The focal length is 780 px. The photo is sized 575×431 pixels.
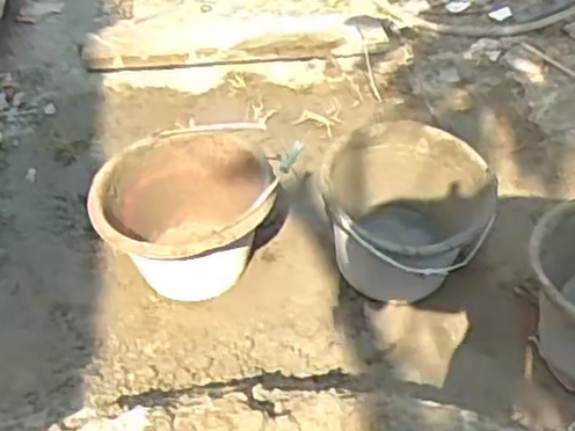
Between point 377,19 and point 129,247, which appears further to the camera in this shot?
point 377,19

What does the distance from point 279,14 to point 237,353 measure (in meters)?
1.262

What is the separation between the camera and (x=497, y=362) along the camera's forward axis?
1310 millimetres

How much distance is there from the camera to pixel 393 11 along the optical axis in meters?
2.268

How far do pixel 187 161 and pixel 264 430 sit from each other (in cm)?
70.4

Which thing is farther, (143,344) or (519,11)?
(519,11)

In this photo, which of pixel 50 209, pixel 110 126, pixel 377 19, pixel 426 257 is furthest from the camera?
pixel 377 19

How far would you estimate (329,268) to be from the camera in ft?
4.664

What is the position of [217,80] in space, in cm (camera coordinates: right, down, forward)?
(-18.0, -34.8, 202.1)

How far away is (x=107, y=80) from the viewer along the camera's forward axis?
2044 millimetres

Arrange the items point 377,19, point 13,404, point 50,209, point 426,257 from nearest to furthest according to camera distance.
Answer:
point 426,257 < point 13,404 < point 50,209 < point 377,19

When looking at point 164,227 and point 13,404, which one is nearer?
point 13,404

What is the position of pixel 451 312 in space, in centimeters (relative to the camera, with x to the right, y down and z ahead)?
(27.8, 16.4, 131.9)

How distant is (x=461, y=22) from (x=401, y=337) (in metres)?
1.121

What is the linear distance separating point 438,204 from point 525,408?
38.7cm

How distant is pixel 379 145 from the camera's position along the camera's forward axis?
1.380 metres

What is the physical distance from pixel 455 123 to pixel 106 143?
79.2cm

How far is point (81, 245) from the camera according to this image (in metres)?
1.561

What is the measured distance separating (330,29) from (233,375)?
113.3 centimetres

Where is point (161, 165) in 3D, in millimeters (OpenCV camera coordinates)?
(-230, -92, 1439)

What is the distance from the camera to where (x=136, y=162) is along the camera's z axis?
4.655ft

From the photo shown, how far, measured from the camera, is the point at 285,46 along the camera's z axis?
2.081 meters

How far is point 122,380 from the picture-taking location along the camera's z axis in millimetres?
1281
